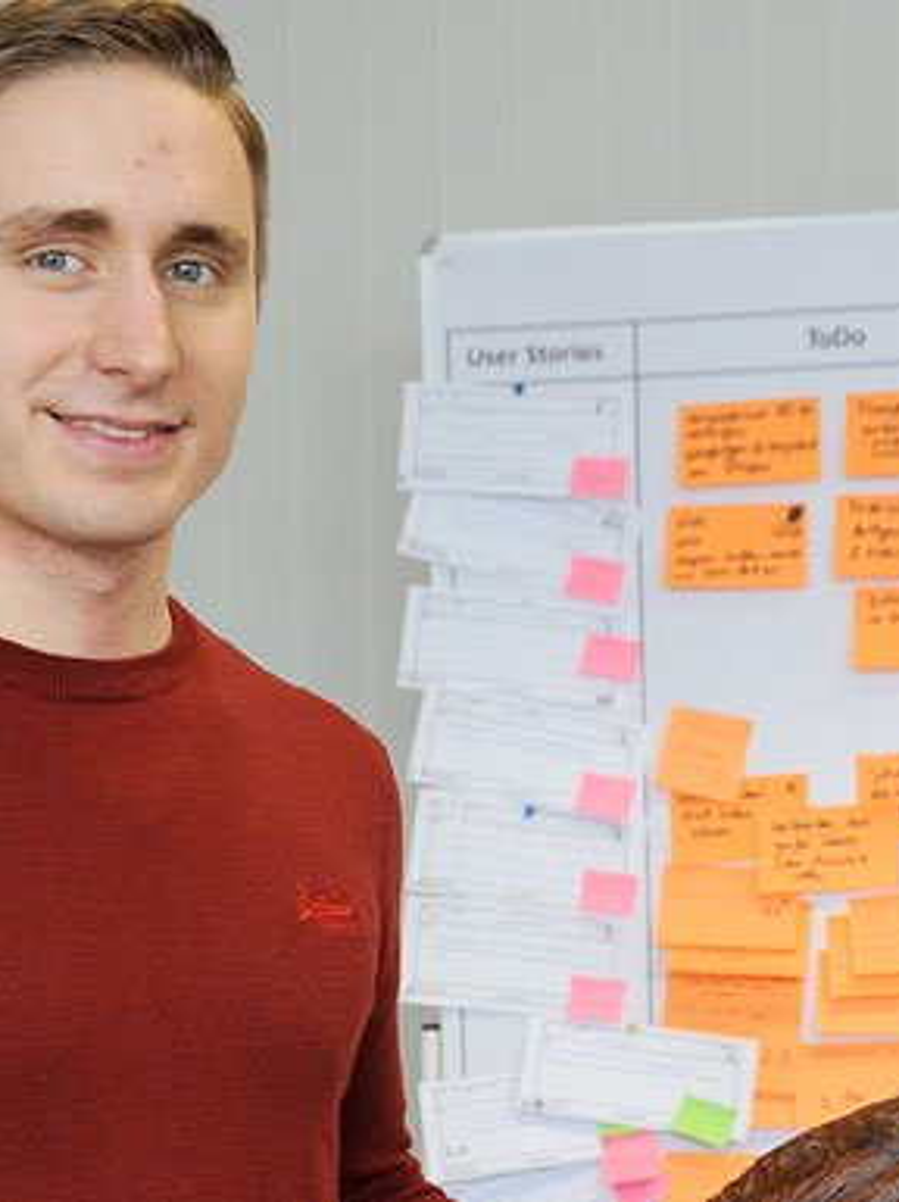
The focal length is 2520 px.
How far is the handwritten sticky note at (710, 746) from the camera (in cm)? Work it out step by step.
Opposite edges: (658, 746), (747, 761)
Actual span: about 9.9 cm
Span in the image = sqrt((747 - 658)^2 + (761 - 746)^2) = 90 px
Depth = focal length * actual span / span in the image = 2520 * 9.9 / 90 = 277.2 cm
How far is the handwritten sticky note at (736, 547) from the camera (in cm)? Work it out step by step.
Opposite edges: (663, 545), (809, 545)
Actual span: about 16.0 cm
Span in the image = 809 - 663 = 146 px
Depth = focal length * actual span / span in the image = 2520 * 16.0 / 146 = 276.2 cm
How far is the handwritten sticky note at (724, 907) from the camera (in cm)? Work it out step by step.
Opposite edges: (656, 906), (811, 911)
Actual span: about 16.8 cm
Span in the image = sqrt((811 - 656)^2 + (911 - 906)^2) = 155 px
Depth = focal length * actual span / span in the image = 2520 * 16.8 / 155 = 273.1 cm
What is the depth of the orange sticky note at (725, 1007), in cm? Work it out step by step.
Opposite edges: (663, 1004), (802, 1011)
Actual span: about 15.1 cm
Span in the image = sqrt((802 - 663)^2 + (1011 - 1004)^2) = 139 px
Depth = focal length * actual span / span in the image = 2520 * 15.1 / 139 = 273.8 cm
